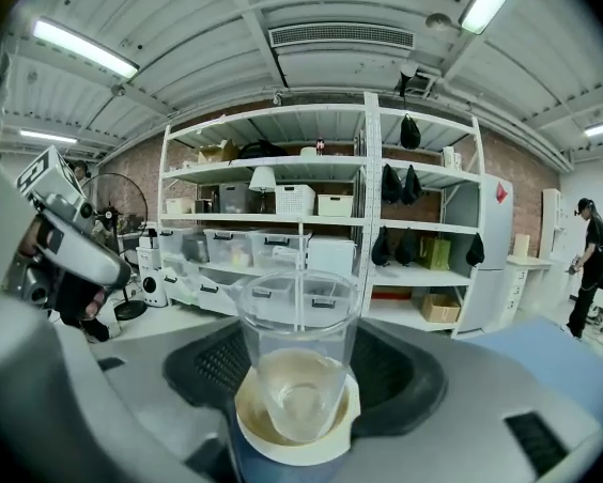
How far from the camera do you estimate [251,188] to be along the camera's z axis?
1180 mm

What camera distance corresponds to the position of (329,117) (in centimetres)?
106.7

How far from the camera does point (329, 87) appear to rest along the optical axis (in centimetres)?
131.2

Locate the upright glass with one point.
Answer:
(296,343)

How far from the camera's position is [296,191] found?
1109 millimetres

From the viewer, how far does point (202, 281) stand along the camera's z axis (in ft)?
3.909

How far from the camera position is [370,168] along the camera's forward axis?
97.5 cm

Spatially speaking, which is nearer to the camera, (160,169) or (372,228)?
(372,228)

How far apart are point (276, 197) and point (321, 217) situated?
14.46 inches

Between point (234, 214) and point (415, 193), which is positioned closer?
point (415, 193)

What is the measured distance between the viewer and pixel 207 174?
1.299m

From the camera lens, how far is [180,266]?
129.4cm

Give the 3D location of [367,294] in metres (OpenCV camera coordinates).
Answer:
(0.480, 0.390, 1.106)

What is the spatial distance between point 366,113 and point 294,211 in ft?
2.893

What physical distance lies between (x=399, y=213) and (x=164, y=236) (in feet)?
7.772

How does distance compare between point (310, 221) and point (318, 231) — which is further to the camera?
point (318, 231)

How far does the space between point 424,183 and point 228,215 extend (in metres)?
1.834

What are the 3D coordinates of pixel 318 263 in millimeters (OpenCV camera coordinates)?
(110, 147, 1067)
